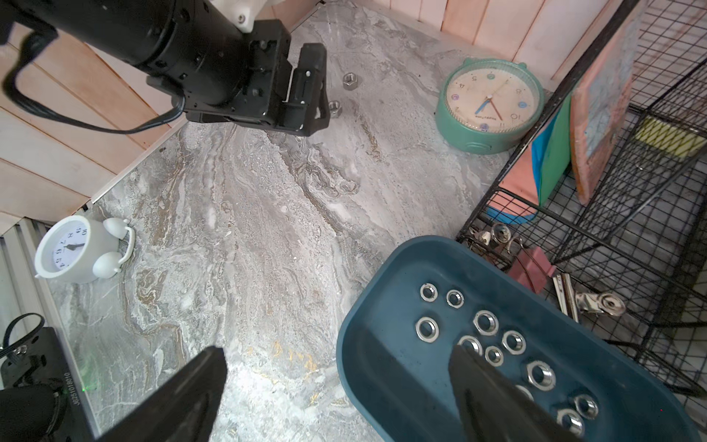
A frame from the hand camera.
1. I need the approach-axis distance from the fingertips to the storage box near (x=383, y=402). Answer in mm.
About 82 millimetres.
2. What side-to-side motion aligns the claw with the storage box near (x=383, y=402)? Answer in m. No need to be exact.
Right: 0.04 metres.
